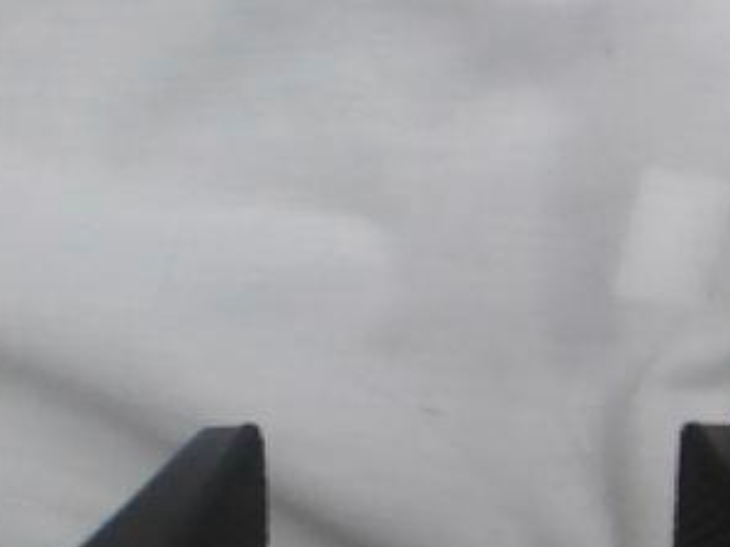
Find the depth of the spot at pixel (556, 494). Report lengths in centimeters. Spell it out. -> Eighteen centimetres
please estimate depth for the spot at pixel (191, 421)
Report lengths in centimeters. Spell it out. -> Twenty centimetres
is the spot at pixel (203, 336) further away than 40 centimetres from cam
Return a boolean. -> False
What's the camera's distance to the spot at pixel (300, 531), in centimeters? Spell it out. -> Twenty centimetres
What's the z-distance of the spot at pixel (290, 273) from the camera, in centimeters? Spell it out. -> Nineteen centimetres
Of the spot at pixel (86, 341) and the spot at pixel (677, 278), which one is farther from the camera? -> The spot at pixel (86, 341)
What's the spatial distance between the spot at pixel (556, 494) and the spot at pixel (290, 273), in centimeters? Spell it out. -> Five centimetres
